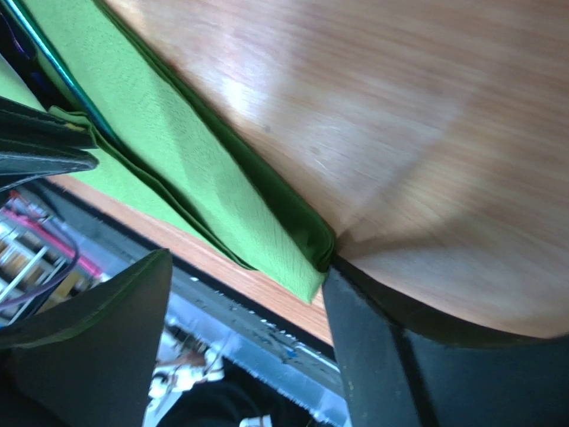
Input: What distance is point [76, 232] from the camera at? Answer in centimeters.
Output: The image puts point [76, 232] at a depth of 46.4cm.
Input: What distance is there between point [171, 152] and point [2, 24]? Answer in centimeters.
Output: The vector from point [171, 152] to point [2, 24] has a length of 7.7cm.
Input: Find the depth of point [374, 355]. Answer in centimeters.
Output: Point [374, 355] lies at roughly 9.1cm from the camera.
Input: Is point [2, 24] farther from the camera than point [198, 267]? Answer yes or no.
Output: No
